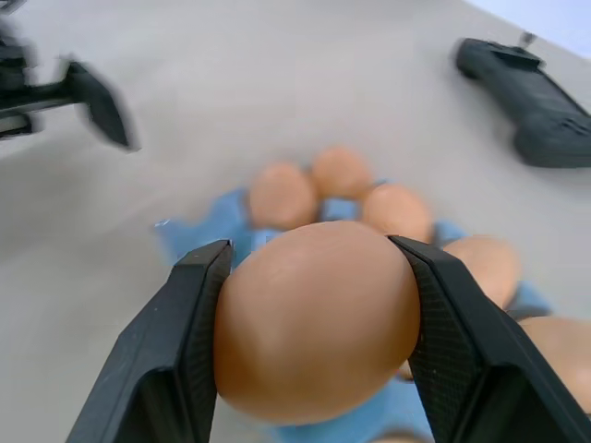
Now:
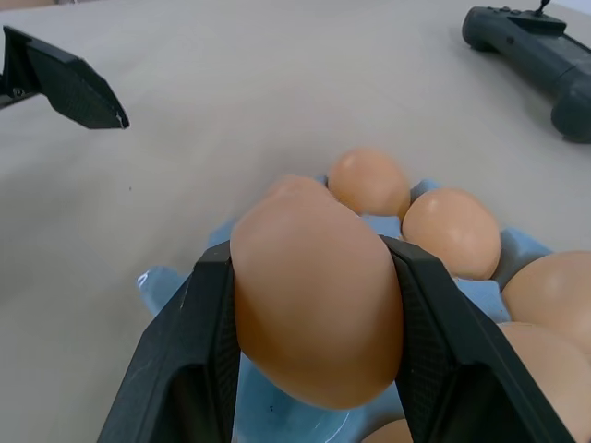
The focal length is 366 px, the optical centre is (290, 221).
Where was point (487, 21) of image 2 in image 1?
[474, 52]
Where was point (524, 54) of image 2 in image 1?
[499, 85]
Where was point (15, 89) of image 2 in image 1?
moved
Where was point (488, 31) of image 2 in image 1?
[474, 61]
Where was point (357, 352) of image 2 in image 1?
moved
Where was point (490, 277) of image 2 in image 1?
hidden
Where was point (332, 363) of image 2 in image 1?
moved
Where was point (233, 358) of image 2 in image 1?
on the gripper
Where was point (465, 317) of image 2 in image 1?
on the gripper
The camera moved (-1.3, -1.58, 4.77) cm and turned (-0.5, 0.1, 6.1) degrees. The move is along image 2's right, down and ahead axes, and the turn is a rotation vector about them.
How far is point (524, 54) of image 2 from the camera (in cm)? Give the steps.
In image 1: (499, 85)
Lens distortion: small
Without the rotation = (499, 85) rotated by (0.5, -0.1, -6.1) degrees = (483, 60)
Shift in x = 483 - 524 = -41 px
Pixels from centre = 483 - 290 = 193 px
Depth = (focal length * move right - pixels from centre * move ahead) / shift = (366 * (-1.3) - 193 * 4.77) / (-41) = (-475.8 - 920.61) / (-41) = -1396.41 / (-41) = 34.1 cm
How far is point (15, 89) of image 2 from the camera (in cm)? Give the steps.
In image 1: it moved, so can't triangulate
Depth ≈ 17.6 cm
